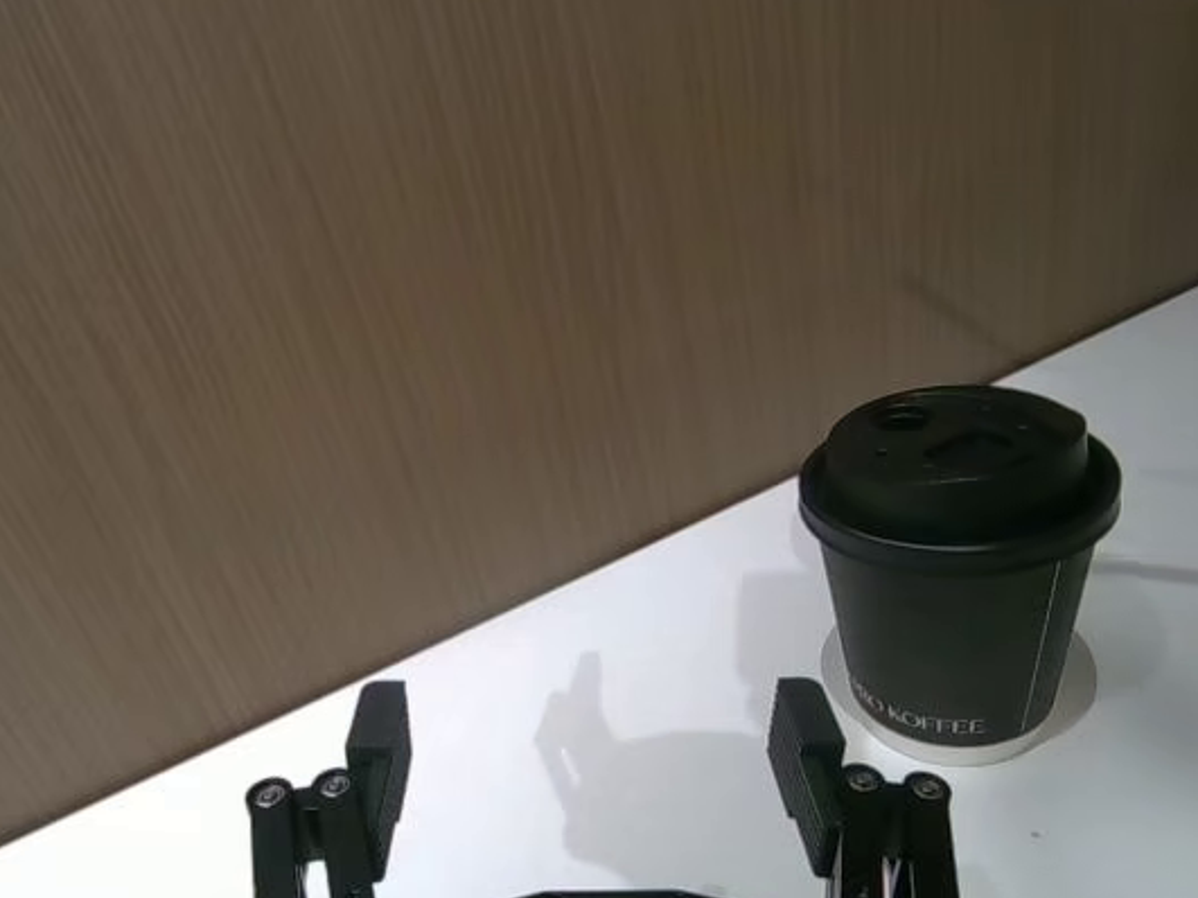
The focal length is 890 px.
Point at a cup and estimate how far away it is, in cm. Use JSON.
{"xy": [959, 504], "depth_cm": 22.5}
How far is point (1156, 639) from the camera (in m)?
0.32
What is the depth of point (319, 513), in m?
0.37
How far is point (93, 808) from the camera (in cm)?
37.1
